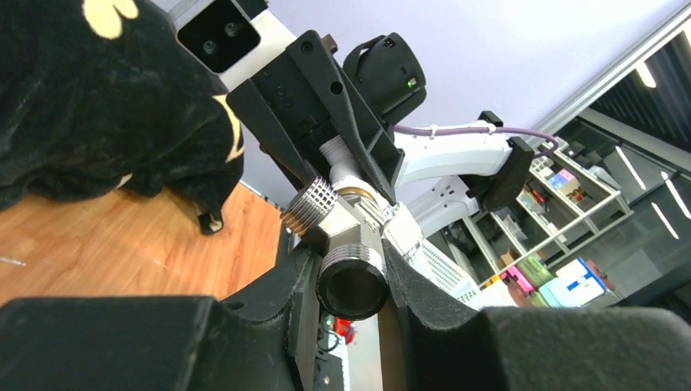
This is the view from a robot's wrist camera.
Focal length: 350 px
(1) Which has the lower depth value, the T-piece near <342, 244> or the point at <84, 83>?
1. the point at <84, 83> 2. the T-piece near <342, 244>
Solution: 2
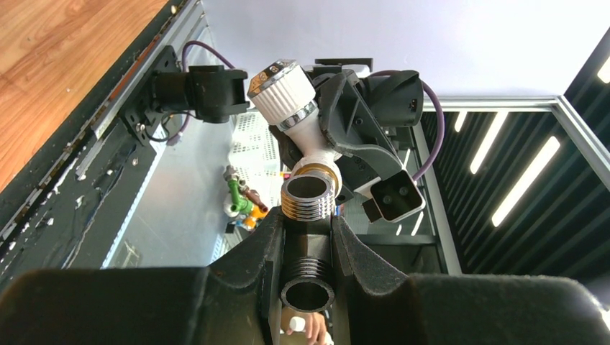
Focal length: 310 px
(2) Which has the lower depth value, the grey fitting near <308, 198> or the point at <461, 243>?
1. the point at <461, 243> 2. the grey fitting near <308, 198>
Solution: 2
